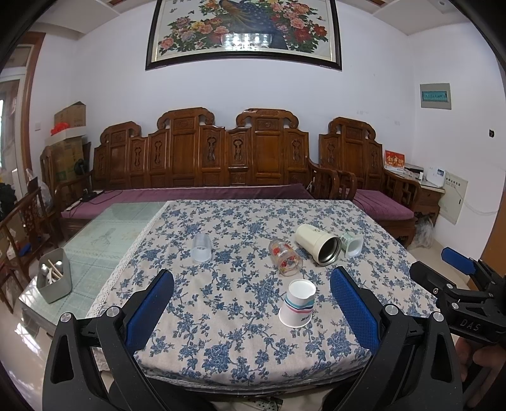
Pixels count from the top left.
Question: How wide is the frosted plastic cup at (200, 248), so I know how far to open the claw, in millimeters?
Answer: 56 millimeters.

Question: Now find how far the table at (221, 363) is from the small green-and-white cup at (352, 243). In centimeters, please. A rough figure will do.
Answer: 48 centimeters.

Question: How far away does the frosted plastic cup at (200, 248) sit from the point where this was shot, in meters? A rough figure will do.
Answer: 0.50 meters.

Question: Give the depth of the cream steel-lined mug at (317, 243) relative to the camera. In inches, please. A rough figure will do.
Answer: 20 inches.

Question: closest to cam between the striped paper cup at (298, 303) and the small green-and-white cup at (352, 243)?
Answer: The striped paper cup.

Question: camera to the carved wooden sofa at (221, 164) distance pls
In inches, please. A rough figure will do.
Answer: 61 inches.

